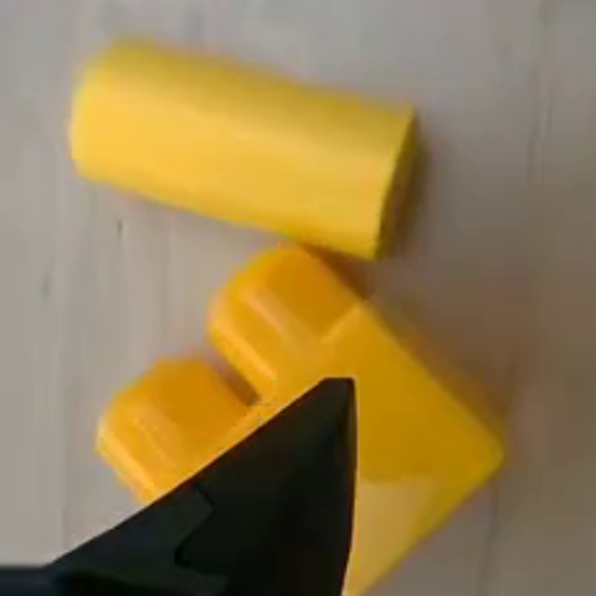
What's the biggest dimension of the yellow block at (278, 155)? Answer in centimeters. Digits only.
6.5
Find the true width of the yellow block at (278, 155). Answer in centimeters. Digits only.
2.9
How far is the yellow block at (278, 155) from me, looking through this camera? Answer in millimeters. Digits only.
154
